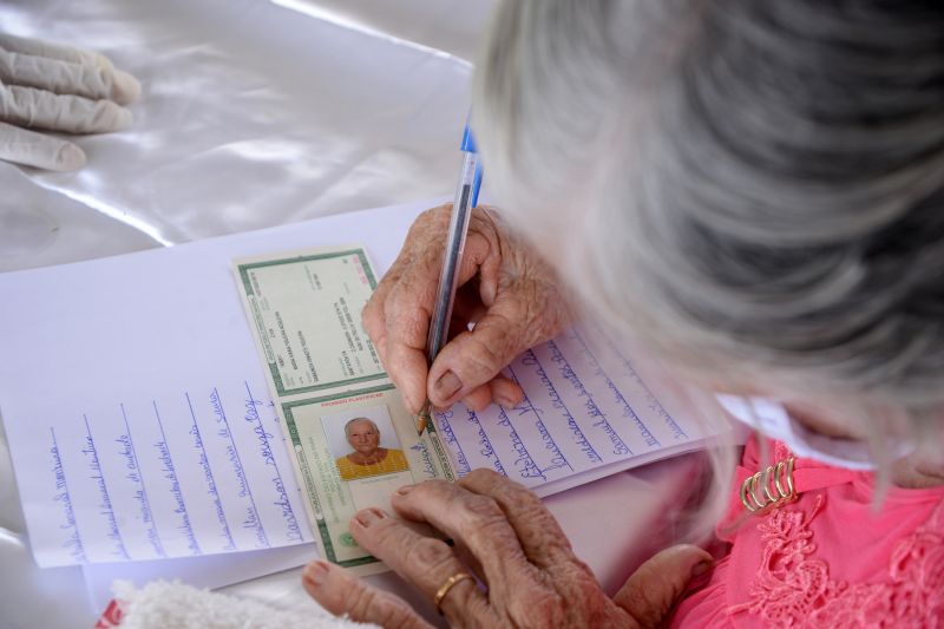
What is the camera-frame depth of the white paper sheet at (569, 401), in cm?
98.3
